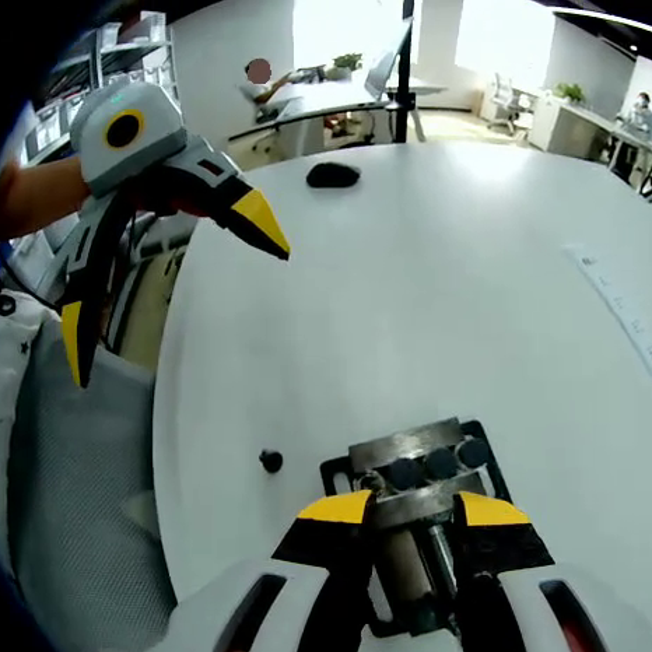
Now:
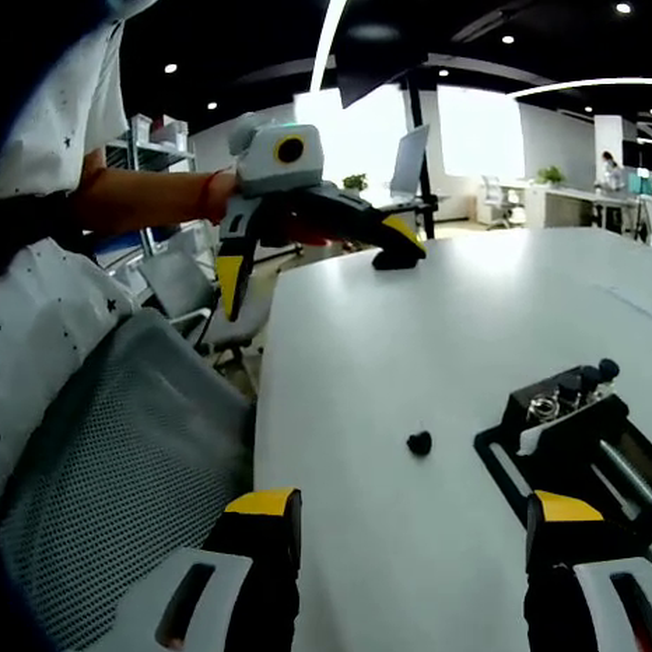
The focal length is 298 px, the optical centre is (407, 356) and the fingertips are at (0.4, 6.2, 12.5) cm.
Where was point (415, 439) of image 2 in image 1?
[266, 456]
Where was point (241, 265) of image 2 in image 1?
[80, 314]
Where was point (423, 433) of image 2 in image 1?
[274, 452]
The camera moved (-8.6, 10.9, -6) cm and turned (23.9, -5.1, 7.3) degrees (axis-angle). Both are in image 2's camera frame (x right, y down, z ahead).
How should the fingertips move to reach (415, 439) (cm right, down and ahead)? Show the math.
In image 1: (266, 456)
Lens distortion: too large to triangulate
Depth by eye ≈ 22.1 cm
Right of the camera = (x - centre x) × depth / focal length = (415 - 407) × 22.1 / 298 = 0.6 cm
Down from the camera = (y - centre y) × depth / focal length = (439 - 356) × 22.1 / 298 = 6.2 cm
From the fingertips = (right, down, depth) - fingertips = (0.6, 6.2, 22.1) - (0.4, 6.2, 12.5) = (0.2, 0.0, 9.6) cm
Would closing now pinch that exact spot? no
